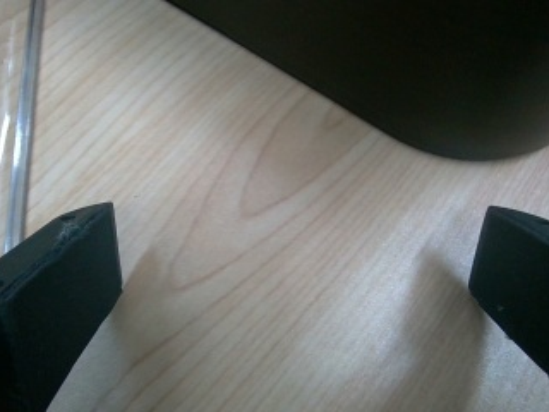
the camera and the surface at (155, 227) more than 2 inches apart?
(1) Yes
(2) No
(1)
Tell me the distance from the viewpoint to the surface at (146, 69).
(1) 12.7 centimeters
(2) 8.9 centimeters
(1)
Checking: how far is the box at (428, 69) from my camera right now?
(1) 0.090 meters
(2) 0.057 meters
(1)
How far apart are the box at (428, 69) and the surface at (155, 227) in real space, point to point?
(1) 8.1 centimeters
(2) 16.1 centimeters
(1)
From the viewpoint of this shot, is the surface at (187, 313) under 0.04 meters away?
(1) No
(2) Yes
(1)
